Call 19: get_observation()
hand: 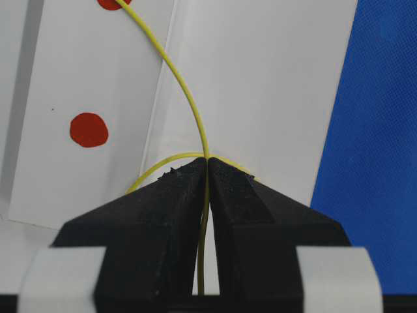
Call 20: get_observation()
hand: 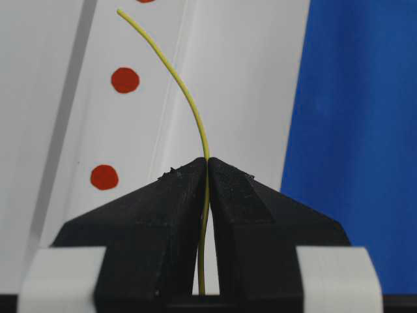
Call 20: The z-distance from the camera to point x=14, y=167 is 25.8 cm.
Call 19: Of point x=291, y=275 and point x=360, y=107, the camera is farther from point x=360, y=107.
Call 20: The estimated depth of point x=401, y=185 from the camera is 28.4 cm.
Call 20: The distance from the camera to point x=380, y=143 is 28.6 cm.
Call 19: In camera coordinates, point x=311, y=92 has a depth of 20.6 cm.
